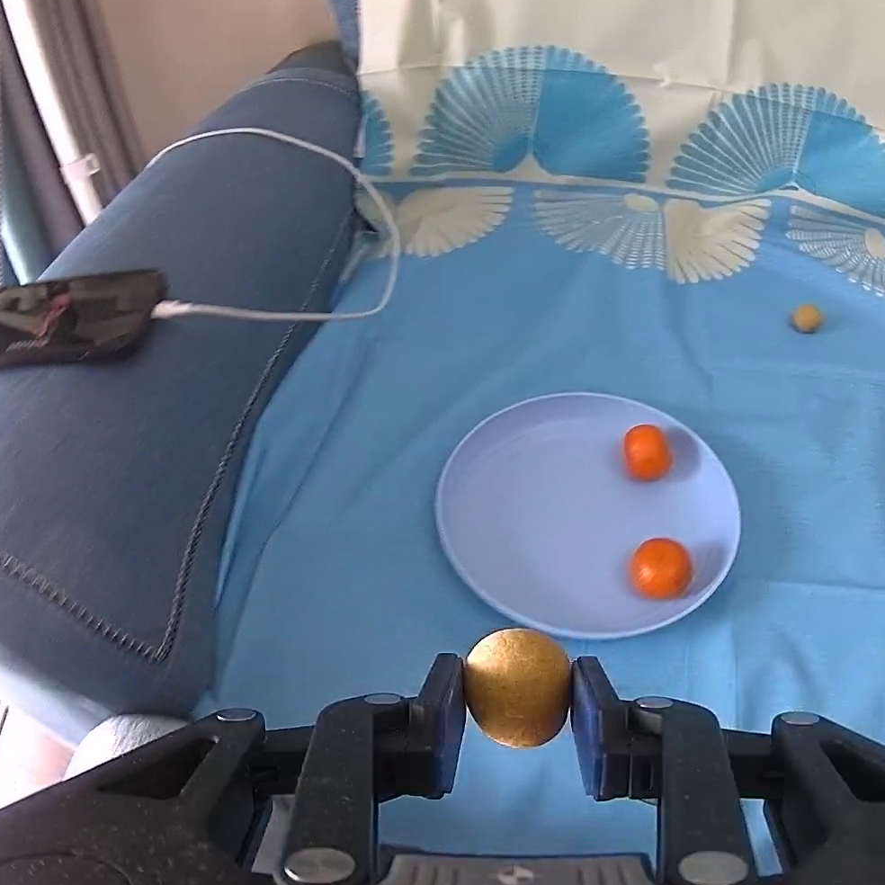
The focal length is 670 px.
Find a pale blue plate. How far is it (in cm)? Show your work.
Position in the image: (531, 530)
Endpoints: (435, 516), (740, 516)
Size in pixels = 740 - 435 = 305 px
Actual size ≈ 20.0 cm
Depth = focal length * actual size / size in pixels = 670 * 20.0 / 305 = 43.9 cm
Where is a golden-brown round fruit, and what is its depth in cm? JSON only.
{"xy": [517, 686], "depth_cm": 12.8}
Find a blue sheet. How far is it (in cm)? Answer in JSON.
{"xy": [856, 592], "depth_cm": 41.5}
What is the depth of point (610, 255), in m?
0.628
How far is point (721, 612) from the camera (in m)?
0.408
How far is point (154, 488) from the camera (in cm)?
35.2
